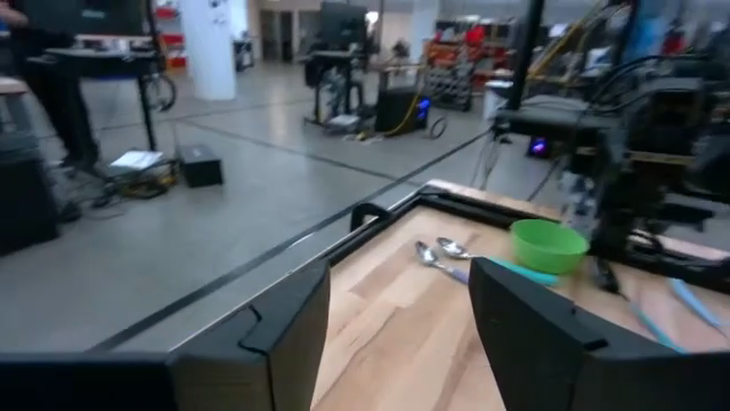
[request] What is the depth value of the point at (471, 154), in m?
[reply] 4.45 metres
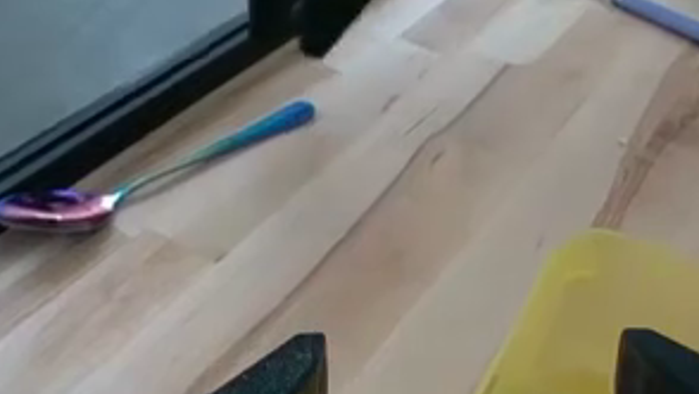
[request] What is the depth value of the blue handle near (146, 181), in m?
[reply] 0.40 metres
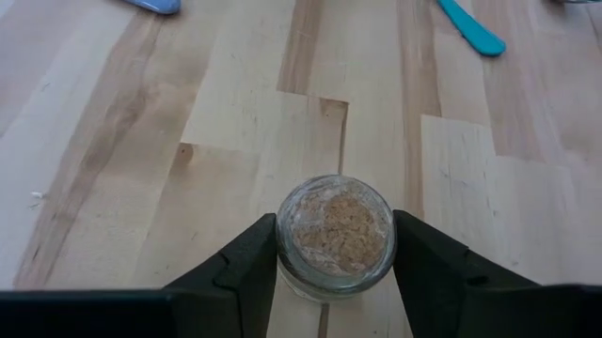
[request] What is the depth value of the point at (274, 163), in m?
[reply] 0.16 metres
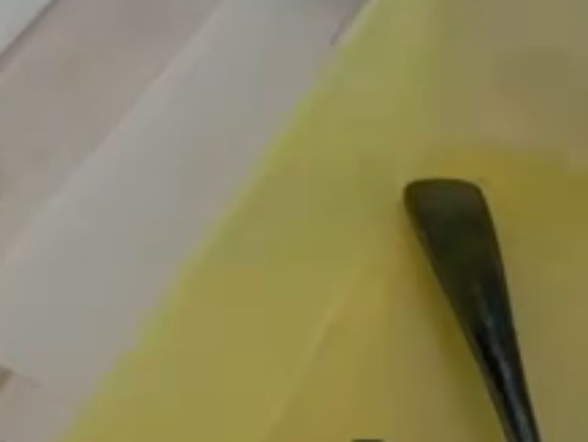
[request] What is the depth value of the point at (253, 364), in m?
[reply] 0.19 metres
